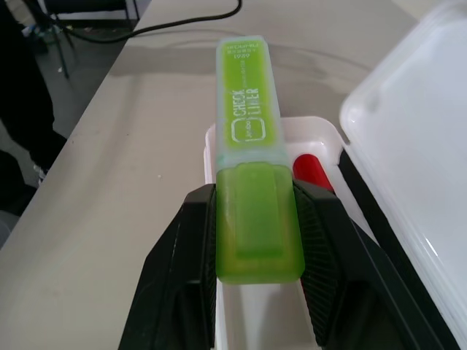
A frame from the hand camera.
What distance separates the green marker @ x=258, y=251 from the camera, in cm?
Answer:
~7.9 centimeters
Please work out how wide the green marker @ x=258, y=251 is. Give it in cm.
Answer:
~2.5 centimeters
